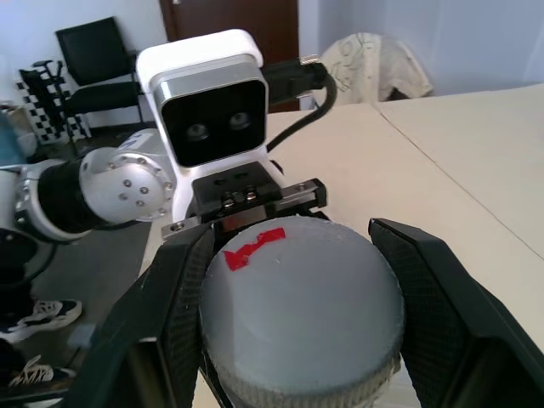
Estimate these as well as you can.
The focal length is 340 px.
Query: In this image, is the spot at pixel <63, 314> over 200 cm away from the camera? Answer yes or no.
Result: No.
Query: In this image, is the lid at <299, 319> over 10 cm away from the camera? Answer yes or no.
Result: No.
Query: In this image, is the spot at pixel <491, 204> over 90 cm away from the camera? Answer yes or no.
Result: No.
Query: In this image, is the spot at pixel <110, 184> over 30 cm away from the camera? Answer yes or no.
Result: No.
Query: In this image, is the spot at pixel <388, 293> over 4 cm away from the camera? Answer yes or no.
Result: Yes.
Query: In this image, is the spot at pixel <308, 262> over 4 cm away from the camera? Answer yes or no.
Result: Yes.
